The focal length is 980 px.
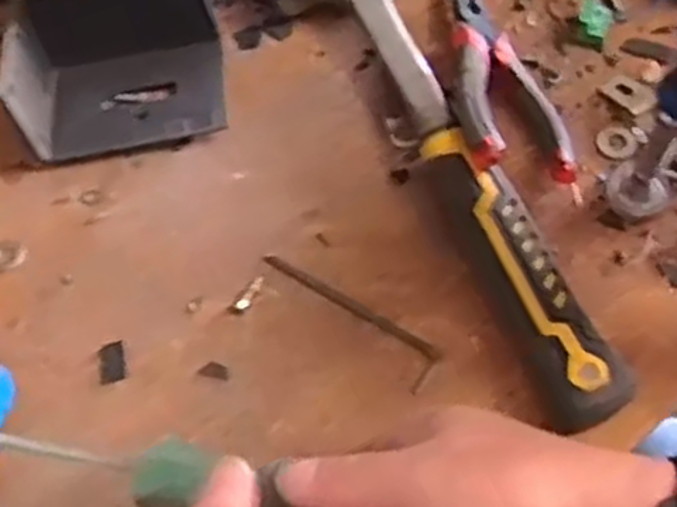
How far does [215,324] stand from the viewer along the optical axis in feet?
1.519

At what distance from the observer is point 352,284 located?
46.4 centimetres

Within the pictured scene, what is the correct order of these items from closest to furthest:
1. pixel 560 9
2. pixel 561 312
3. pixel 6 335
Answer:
pixel 561 312 → pixel 6 335 → pixel 560 9

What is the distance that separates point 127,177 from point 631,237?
0.822ft

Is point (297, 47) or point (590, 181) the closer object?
point (590, 181)

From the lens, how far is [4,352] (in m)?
0.465

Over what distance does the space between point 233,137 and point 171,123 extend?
3.2cm

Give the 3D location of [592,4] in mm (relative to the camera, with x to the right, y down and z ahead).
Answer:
(137, -134, 508)

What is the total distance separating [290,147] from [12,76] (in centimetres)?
13.5

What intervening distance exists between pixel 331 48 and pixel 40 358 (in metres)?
0.213

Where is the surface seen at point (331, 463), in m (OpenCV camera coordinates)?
(-0.001, 0.071, 0.347)

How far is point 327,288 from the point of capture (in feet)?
1.527

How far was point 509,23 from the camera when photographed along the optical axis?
528 mm

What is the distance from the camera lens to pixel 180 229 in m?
0.488

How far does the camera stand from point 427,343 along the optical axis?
442 mm

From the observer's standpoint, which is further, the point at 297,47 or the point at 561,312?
the point at 297,47

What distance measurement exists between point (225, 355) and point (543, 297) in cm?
14.5

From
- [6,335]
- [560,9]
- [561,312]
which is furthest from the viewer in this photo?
[560,9]

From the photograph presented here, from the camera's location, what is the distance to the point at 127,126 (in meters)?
0.514

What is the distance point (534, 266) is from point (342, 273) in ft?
0.302

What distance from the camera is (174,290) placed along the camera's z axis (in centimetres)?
47.4

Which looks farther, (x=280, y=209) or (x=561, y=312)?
(x=280, y=209)

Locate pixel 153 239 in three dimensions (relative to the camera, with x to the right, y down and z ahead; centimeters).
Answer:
(-8.8, -0.8, 48.7)
